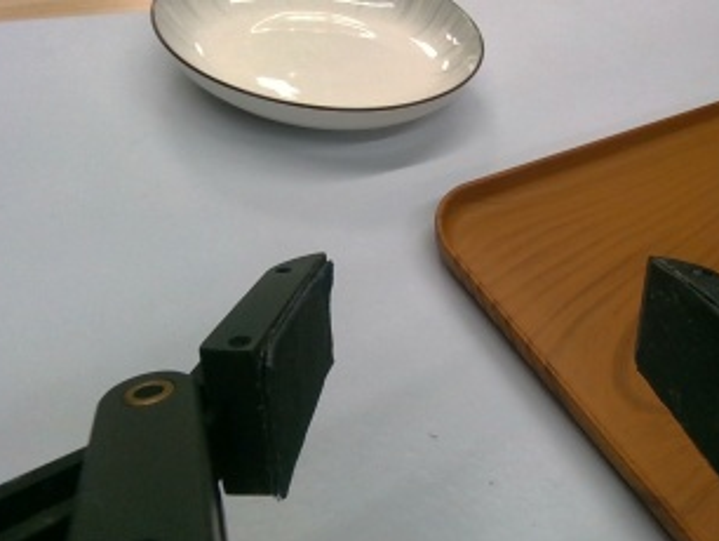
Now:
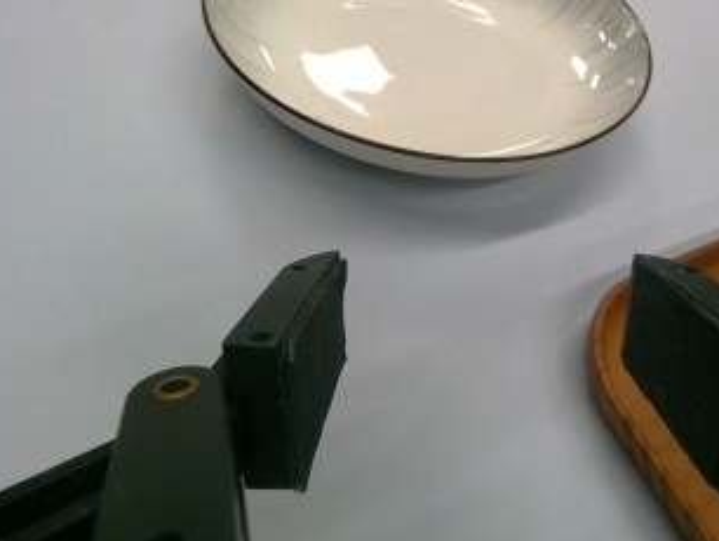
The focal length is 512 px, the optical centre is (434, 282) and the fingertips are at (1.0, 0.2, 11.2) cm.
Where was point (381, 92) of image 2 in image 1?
[293, 77]
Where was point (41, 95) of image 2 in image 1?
[25, 90]
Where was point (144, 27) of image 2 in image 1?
[102, 41]
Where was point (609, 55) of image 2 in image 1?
[455, 48]
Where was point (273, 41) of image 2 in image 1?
[205, 44]
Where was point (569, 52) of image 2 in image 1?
[430, 50]
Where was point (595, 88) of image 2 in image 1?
[447, 68]
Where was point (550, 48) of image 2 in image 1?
[417, 47]
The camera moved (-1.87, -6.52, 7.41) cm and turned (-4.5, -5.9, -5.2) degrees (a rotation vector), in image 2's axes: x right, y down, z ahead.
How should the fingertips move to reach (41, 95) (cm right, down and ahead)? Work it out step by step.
In image 1: (25, 90)
Lens distortion: small
Corrected for the turn = (25, 90) rotated by (4.5, 5.9, 5.2) degrees = (112, 25)
Parallax in x = 112 − 41 = 71 px
Pixels from centre = 112 − 434 = -322 px
Depth = (focal length × move right − pixels from centre × move ahead) / parallax = (512 × (-1.87) − (-322) × 7.41) / 71 = (-957.44 − (-2386.02)) / 71 = 1428.58 / 71 = 20.1 cm
Right of the camera ≈ -15.7 cm
Down from the camera ≈ -7.4 cm
Offset = (right, down, depth) − fingertips = (-15.7, -7.4, 20.1) − (1.0, 0.2, 11.2) = (-16.7, -7.6, 8.9) cm
Between the fingers? no
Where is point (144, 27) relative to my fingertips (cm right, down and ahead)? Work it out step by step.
In image 1: (102, 41)
Lens distortion: small
Corrected for the turn = (102, 41) rotated by (4.5, 5.9, 5.2) degrees = (184, -21)
Parallax in y = -21 − 27 = -48 px
Pixels from centre = -21 − 282 = -303 px
Depth = (focal length × move down − pixels from centre × move ahead) / parallax = (512 × (-6.52) − (-303) × 7.41) / (-48) = (-3338.24 − (-2245.23)) / (-48) = -1093.01 / (-48) = 22.8 cm
Right of the camera ≈ -13.1 cm
Down from the camera ≈ -11.6 cm
Offset = (right, down, depth) − fingertips = (-13.1, -11.6, 22.8) − (1.0, 0.2, 11.2) = (-14.1, -11.8, 11.6) cm
Between the fingers? no
